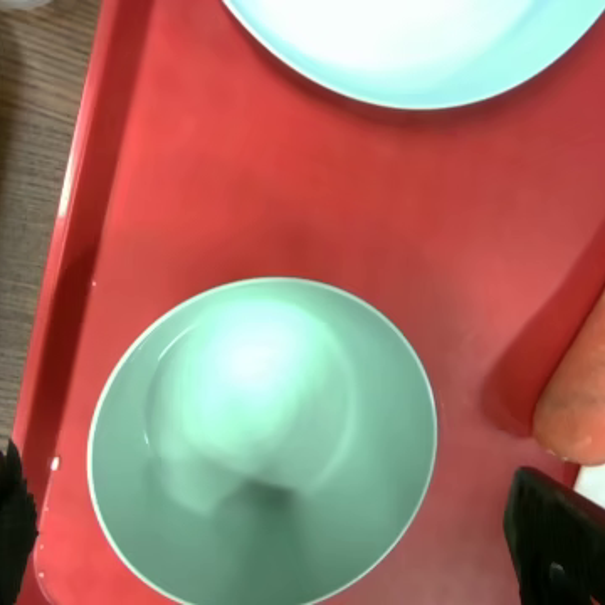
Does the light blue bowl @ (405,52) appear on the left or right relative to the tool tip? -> Right
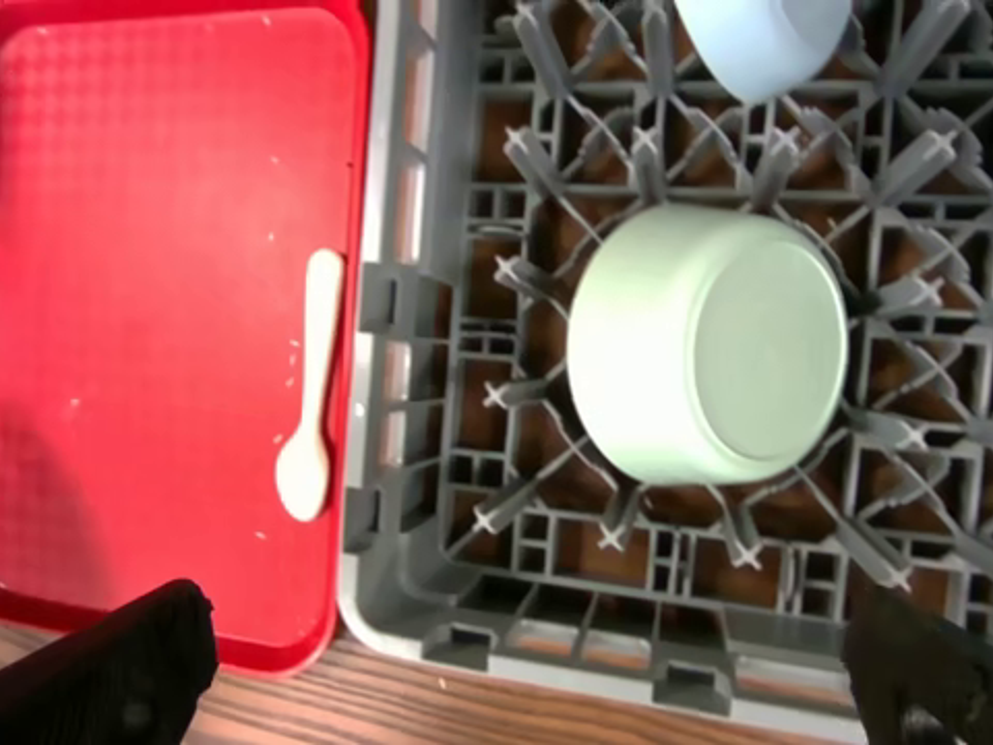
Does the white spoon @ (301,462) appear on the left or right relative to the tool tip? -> Left
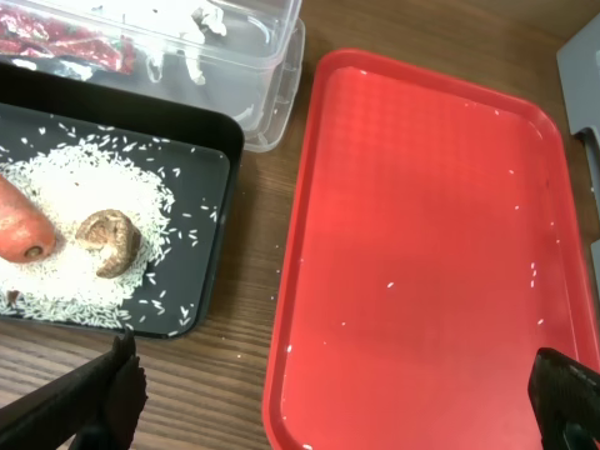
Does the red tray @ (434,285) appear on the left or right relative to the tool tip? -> Right
